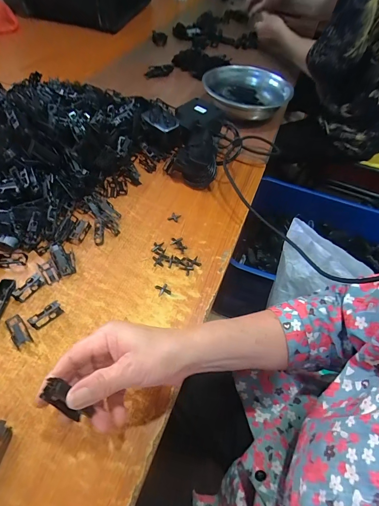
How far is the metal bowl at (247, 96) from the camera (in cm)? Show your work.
Endpoints: (203, 86), (293, 94)
Real size ≈ 21.7 cm
Size in pixels = √((293 - 203)² + (94 - 86)²) = 90 px
Focal length ≈ 300 px
Depth = focal length × real size / size in pixels = 300 × 21.7 / 90 = 72.3 cm
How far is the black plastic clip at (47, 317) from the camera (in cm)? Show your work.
Endpoints: (30, 326), (61, 305)
Real size ≈ 4.5 cm
Size in pixels = √((61 - 30)² + (326 - 305)²) = 37 px
Depth = focal length × real size / size in pixels = 300 × 4.5 / 37 = 36.5 cm
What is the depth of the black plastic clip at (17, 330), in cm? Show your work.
Endpoints: (11, 317), (25, 344)
Real size ≈ 3.7 cm
Size in pixels = √((25 - 11)² + (344 - 317)²) = 30 px
Depth = focal length × real size / size in pixels = 300 × 3.7 / 30 = 37.0 cm
